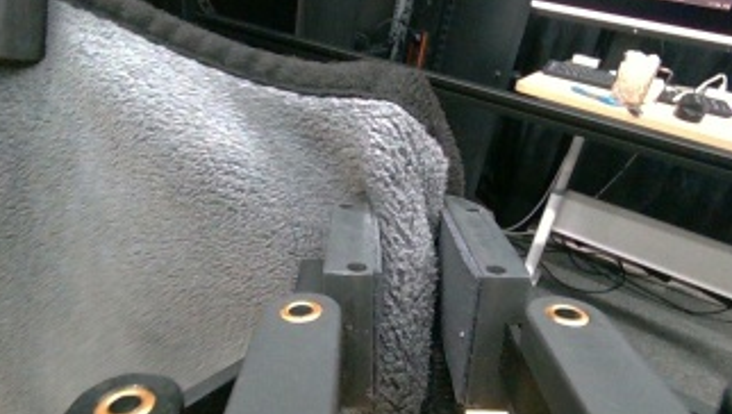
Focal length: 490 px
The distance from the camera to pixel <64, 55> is 14 cm.
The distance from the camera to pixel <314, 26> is 147 cm.
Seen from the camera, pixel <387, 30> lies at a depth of 197 cm.
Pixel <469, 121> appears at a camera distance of 162 cm.
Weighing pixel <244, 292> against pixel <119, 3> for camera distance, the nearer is pixel <244, 292>.
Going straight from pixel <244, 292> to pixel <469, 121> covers 157 cm.
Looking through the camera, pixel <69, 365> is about 16 cm away.
